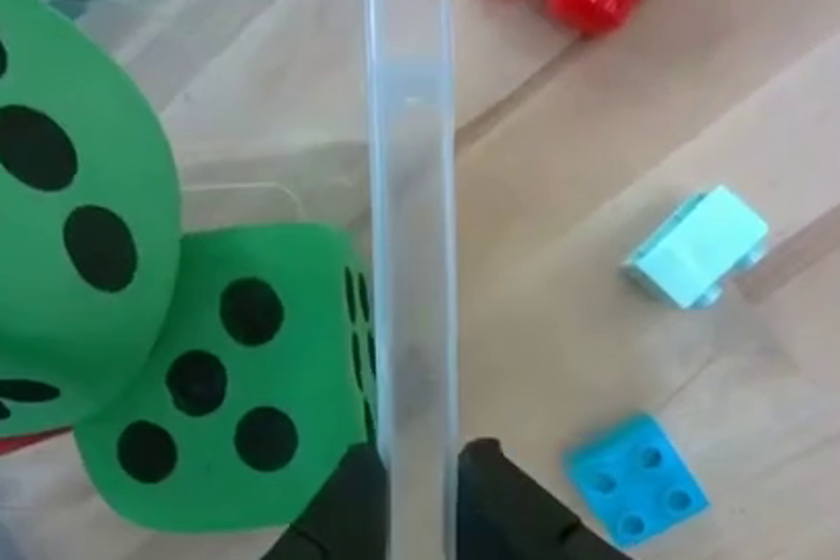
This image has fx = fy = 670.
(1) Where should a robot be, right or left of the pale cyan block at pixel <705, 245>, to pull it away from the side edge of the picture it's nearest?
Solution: left
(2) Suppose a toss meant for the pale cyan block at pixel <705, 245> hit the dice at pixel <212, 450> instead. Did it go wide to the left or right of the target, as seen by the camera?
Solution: left
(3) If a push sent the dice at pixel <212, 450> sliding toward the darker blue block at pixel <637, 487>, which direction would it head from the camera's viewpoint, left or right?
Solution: right
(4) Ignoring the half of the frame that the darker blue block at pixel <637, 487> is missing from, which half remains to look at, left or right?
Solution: right
